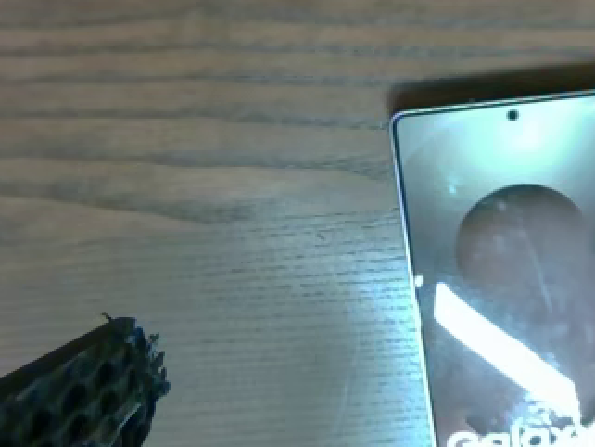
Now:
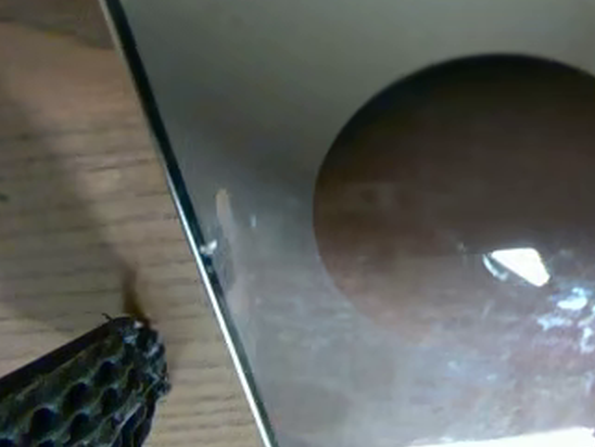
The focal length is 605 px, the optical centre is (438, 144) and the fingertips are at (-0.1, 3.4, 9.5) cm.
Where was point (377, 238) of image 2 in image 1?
[477, 255]
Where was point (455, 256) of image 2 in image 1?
[508, 264]
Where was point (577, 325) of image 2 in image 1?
[559, 299]
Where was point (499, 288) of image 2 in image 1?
[526, 279]
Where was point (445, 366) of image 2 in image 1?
[505, 317]
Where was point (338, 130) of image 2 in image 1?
[467, 212]
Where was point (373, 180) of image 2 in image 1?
[477, 232]
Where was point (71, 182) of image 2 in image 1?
[350, 233]
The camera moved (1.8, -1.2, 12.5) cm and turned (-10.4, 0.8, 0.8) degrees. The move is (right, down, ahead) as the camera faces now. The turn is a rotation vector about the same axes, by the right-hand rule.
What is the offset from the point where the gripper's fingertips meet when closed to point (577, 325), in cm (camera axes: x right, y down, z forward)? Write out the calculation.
In image 1: (559, 299)
Lens distortion: small
Without the rotation = (559, 299) rotated by (10.4, -0.8, -0.8) degrees = (548, 184)
Disparity in y = 184 − 325 = -141 px
Pixels from centre = 184 − 144 = 40 px
Depth = (focal length × move down − pixels from centre × move ahead) / disparity = (605 × (-1.2) − 40 × 12.5) / (-141) = (-726 − 500) / (-141) = -1226 / (-141) = 8.7 cm
Right of the camera = (x − centre x) × depth / focal length = (577 − 438) × 8.7 / 605 = 2.0 cm
Down from the camera = (y − centre y) × depth / focal length = (325 − 144) × 8.7 / 605 = 2.6 cm
Offset = (right, down, depth) − fingertips = (2.0, 2.6, 8.7) − (-0.1, 3.4, 9.5) = (2.1, -0.8, -0.8) cm
Would closing now pinch that exact spot? maybe
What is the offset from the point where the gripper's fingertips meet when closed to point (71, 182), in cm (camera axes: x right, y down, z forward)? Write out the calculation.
In image 1: (350, 233)
Lens distortion: small
Without the rotation = (350, 233) rotated by (10.4, -0.8, -0.8) degrees = (343, 124)
Disparity in x = 343 − 71 = 272 px
Pixels from centre = 343 − 438 = -95 px
Depth = (focal length × move right − pixels from centre × move ahead) / disparity = (605 × 1.8 − (-95) × 12.5) / 272 = (1089 − (-1187.5)) / 272 = 2276.5 / 272 = 8.4 cm
Right of the camera = (x − centre x) × depth / focal length = (71 − 438) × 8.4 / 605 = -5.1 cm
Down from the camera = (y − centre y) × depth / focal length = (182 − 144) × 8.4 / 605 = 0.5 cm
Offset = (right, down, depth) − fingertips = (-5.1, 0.5, 8.4) − (-0.1, 3.4, 9.5) = (-5.0, -2.9, -1.1) cm
Would closing now pinch that exact spot? no
